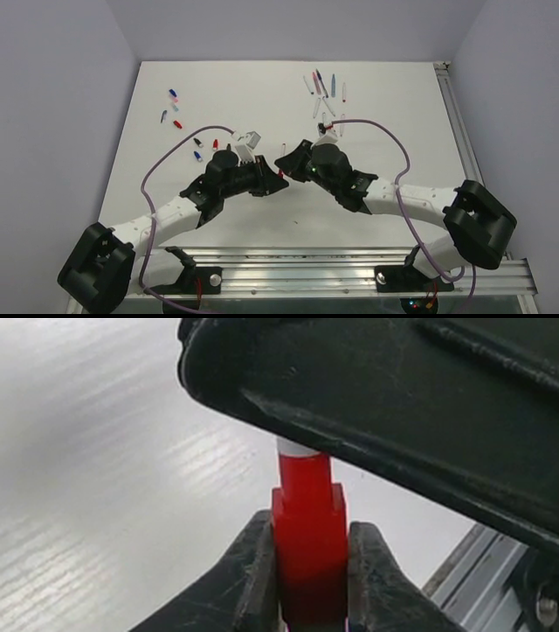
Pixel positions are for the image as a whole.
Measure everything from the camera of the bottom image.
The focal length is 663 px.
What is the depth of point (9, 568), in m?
0.21
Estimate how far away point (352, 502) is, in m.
0.34
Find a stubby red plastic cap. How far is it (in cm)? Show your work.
Location: (308, 524)
Endpoints: (276, 551), (346, 551)
Size in pixels = 346 - 276 = 70 px
True size ≈ 1.3 cm
Distance = focal length × true size / size in pixels = 663 × 1.3 / 70 = 12.3 cm
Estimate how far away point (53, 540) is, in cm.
22.4
